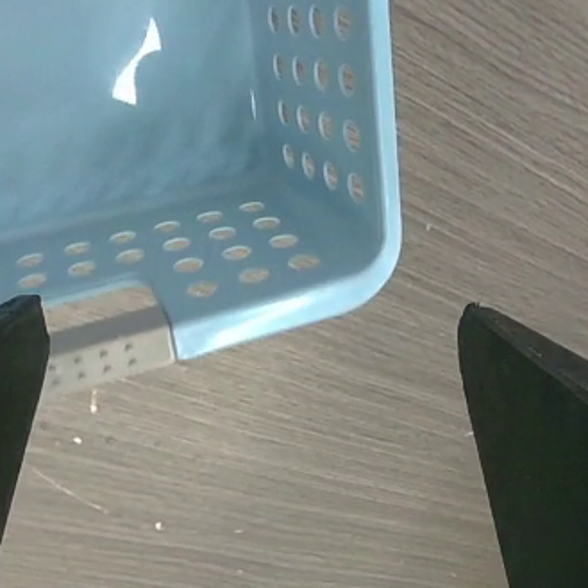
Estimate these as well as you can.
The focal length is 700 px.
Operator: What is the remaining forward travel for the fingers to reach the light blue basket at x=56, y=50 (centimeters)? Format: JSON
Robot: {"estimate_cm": 10.5}
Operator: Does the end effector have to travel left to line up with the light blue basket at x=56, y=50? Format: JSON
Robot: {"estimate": true}
